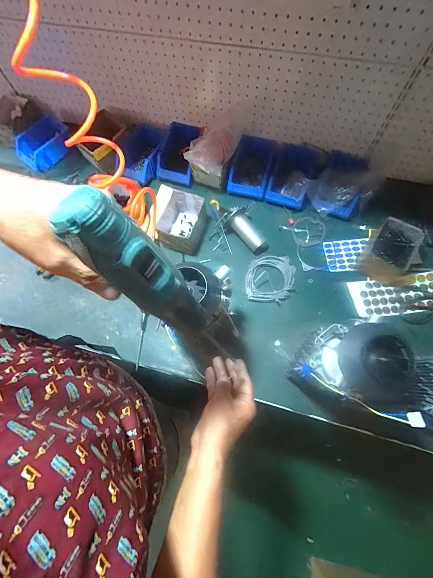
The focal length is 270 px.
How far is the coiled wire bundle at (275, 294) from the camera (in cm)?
76.1
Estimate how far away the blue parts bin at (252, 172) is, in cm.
85.6
